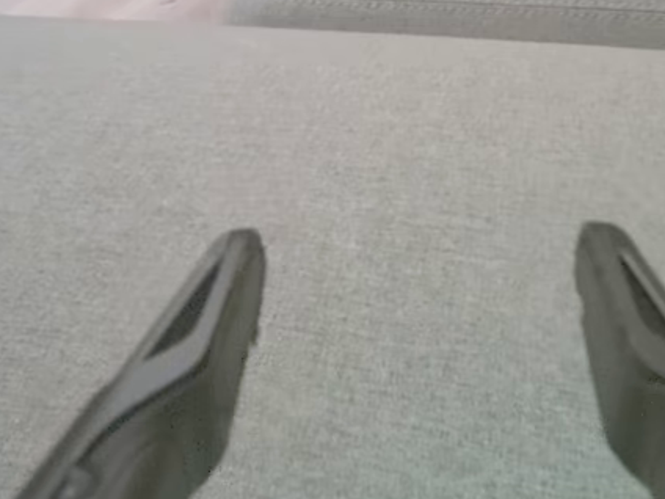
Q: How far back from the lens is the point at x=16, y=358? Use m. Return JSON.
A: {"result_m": 0.195}
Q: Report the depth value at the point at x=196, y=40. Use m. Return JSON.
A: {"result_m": 0.363}
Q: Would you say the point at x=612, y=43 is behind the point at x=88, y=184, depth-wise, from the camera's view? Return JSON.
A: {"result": true}
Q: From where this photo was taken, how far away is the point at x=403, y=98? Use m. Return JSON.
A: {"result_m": 0.291}
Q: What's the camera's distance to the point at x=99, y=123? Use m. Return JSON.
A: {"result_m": 0.286}
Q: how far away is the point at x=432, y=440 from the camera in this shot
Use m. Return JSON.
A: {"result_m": 0.168}
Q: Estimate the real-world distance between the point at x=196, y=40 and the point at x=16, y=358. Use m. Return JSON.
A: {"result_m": 0.209}
